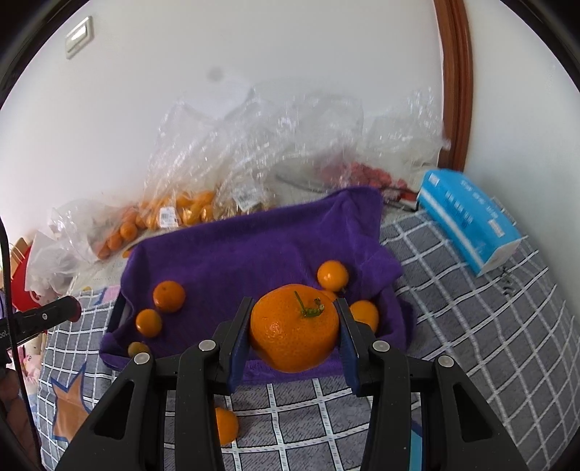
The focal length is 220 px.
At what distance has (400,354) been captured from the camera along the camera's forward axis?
6.9cm

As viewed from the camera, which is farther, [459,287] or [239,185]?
[239,185]

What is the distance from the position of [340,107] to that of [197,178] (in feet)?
0.877

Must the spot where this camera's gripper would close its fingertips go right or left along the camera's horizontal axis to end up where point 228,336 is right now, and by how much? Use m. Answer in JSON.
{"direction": "left", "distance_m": 0.028}

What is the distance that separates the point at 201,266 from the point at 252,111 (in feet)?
0.880

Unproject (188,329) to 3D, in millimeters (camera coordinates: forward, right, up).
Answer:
(222, -120, -94)

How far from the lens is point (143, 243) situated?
11.81 inches

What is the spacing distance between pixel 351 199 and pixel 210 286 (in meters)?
0.218

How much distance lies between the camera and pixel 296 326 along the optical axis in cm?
8.7

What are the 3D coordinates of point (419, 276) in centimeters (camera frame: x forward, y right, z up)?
(22.9, 14.6, -3.4)

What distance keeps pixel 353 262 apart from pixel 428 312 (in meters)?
0.100

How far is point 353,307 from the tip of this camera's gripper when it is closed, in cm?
8.0

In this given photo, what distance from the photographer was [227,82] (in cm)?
31.0

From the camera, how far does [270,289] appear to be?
0.247 meters

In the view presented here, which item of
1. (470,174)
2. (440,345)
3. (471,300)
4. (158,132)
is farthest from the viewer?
(470,174)

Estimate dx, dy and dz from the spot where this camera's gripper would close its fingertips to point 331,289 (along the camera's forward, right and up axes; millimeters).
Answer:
(92, 37, -6)

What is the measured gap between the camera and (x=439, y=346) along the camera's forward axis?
16.1 cm

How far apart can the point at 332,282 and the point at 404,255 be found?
10.8 cm

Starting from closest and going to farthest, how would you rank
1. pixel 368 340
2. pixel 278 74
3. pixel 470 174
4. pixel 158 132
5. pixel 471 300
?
pixel 368 340
pixel 471 300
pixel 158 132
pixel 278 74
pixel 470 174

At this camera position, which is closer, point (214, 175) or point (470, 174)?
point (214, 175)

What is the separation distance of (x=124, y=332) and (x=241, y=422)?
0.179 metres

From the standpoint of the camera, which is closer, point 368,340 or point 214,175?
point 368,340

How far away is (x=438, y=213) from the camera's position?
0.262 m

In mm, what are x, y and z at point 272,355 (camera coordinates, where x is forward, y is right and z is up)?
(87, -9, -46)

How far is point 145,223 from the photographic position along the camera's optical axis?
0.380 meters

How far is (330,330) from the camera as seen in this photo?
0.298 feet

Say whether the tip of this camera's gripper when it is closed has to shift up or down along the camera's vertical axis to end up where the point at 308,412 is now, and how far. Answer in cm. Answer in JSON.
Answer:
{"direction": "down", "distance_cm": 10.5}
